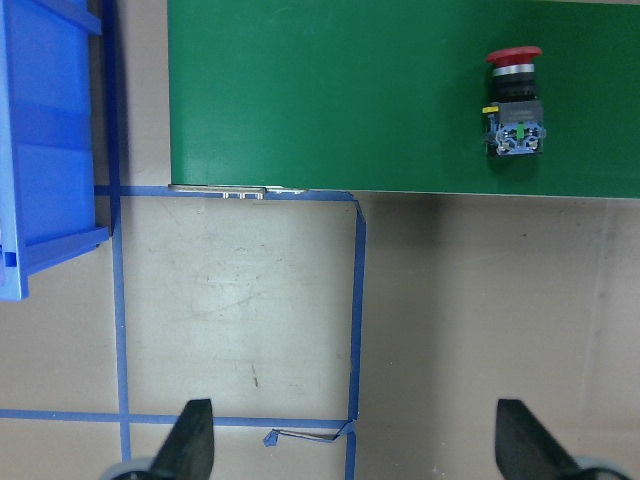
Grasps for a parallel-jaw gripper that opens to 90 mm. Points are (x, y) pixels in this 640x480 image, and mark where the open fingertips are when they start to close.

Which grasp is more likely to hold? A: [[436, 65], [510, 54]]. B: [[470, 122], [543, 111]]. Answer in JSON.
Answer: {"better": "B", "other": "finger_hits_object"}

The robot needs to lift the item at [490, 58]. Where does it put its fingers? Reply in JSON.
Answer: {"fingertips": [[467, 108], [544, 102]]}

